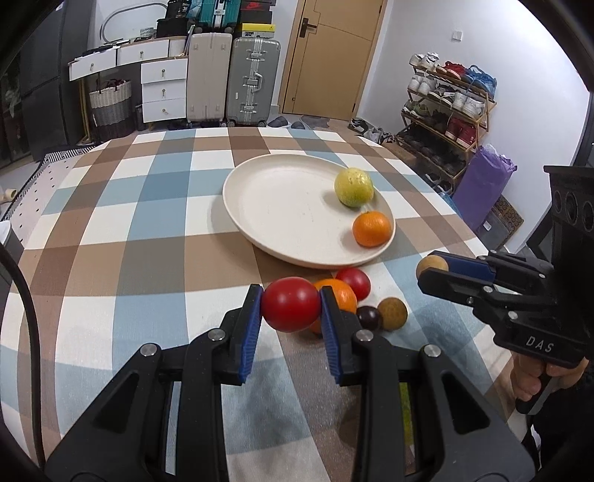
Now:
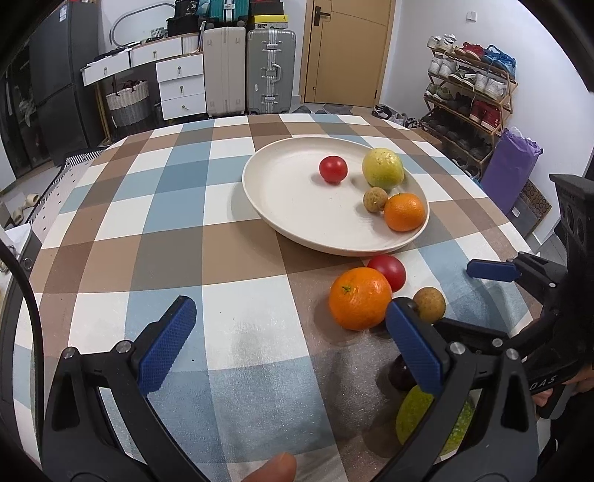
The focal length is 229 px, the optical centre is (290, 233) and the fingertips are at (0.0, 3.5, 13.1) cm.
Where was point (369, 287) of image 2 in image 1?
[336, 296]
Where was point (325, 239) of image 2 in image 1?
[298, 252]
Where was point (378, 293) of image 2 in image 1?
[344, 302]
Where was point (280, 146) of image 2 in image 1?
[259, 162]
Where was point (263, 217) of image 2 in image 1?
[241, 230]
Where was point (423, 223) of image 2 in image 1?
[388, 239]
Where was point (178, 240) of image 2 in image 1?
[162, 248]
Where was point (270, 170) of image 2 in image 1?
[249, 185]
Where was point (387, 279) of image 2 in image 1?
[353, 289]
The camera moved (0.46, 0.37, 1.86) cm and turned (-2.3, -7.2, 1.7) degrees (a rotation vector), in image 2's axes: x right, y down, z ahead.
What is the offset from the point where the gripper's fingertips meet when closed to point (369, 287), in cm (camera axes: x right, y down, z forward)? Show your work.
Match in image 1: (336, 296)
Lens distortion: small
With the camera's turn undone = (336, 296) rotated by (2.3, 7.2, -1.7) degrees = (368, 286)
Disparity in x = 368 - 369 = -1 px, too small to triangulate
Estimated depth ≈ 13.1 cm
Right of the camera ≈ 4.8 cm
Down from the camera ≈ 3.3 cm
From the fingertips = (right, down, depth) - fingertips = (4.8, 3.3, 13.1) - (0.0, 3.5, 13.1) = (4.8, -0.2, 0.0) cm
Between the fingers? maybe
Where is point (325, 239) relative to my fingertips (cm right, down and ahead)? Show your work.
Match in image 1: (298, 252)
Lens distortion: small
With the camera's turn undone = (298, 252) rotated by (2.3, 7.2, -1.7) degrees = (327, 242)
Disparity in y = 242 - 239 = 3 px, too small to triangulate
Estimated depth ≈ 20.0 cm
Right of the camera = (x - centre x) · depth / focal length = (325 - 290) · 20.0 / 229 = 3.1 cm
Down from the camera = (y - centre y) · depth / focal length = (239 - 233) · 20.0 / 229 = 0.5 cm
From the fingertips = (right, down, depth) - fingertips = (3.1, 0.5, 20.0) - (0.0, 3.5, 13.1) = (3.1, -3.0, 6.9) cm
Between the fingers? no
